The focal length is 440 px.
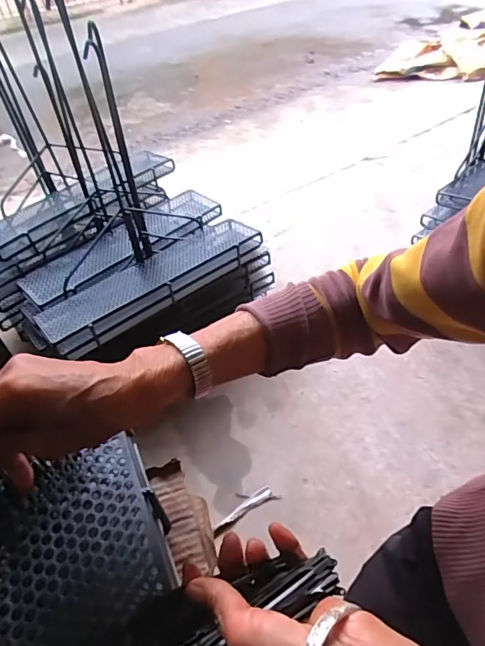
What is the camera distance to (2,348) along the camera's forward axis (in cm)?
129.7

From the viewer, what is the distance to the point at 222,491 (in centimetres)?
105.1

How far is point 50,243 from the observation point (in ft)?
4.043

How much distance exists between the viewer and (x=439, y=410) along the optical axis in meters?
1.166

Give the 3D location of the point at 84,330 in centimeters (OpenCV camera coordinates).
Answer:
(-35.6, 1.5, 99.0)

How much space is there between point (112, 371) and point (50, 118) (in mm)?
1157

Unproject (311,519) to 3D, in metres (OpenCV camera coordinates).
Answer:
(0.152, 0.437, 1.009)

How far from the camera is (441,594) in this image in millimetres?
385

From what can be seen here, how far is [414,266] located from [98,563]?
1.037 feet

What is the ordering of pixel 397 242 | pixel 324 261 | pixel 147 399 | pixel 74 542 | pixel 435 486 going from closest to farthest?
pixel 147 399 < pixel 74 542 < pixel 435 486 < pixel 324 261 < pixel 397 242

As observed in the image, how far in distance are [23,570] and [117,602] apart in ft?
0.253

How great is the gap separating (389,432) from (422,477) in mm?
124

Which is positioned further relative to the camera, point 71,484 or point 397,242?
point 397,242

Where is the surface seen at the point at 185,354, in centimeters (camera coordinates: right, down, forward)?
(-4.2, 2.3, 32.5)

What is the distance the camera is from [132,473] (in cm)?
38.0

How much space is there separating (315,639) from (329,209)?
182.2 cm

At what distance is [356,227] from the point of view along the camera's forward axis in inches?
72.40

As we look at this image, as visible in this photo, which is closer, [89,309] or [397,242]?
[89,309]

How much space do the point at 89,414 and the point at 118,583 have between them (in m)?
0.134

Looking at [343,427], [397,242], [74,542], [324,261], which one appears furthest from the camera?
[397,242]

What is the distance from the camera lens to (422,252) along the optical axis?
0.311m

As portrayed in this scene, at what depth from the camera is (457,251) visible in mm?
271

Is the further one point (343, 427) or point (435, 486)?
point (343, 427)
